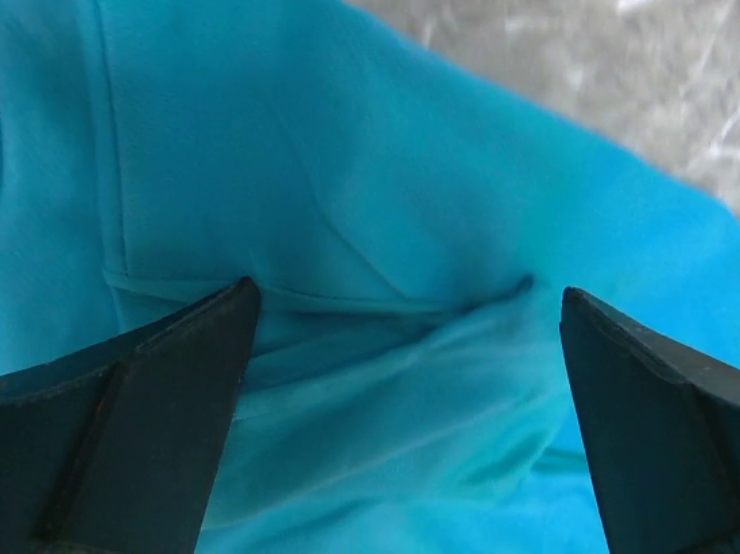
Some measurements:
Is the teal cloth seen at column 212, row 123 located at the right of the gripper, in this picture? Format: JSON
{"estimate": false}

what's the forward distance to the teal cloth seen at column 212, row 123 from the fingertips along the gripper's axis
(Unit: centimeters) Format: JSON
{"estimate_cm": 2.3}

